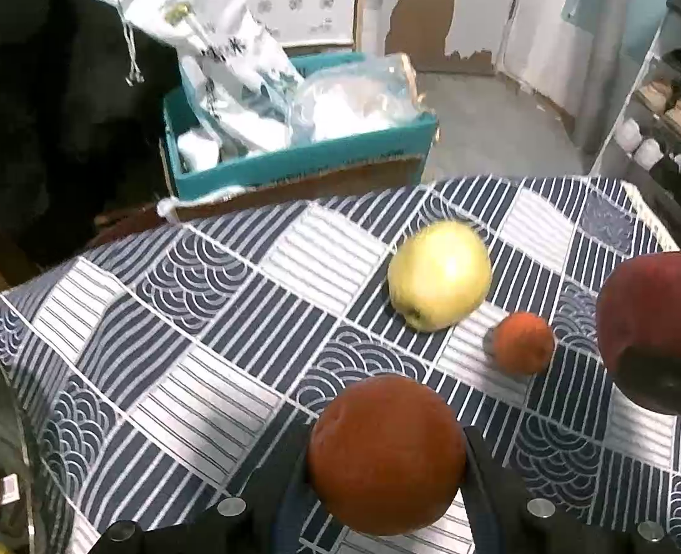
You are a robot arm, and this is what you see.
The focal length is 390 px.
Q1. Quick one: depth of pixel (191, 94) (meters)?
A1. 0.426 m, roughly.

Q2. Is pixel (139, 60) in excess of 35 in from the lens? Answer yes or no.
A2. no

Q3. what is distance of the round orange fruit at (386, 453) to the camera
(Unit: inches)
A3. That's 3.3 in.

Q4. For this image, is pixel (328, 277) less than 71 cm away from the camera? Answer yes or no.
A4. yes

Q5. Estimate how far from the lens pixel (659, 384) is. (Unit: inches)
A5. 3.6 in, roughly.

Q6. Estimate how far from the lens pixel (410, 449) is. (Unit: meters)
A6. I'd estimate 0.086 m.

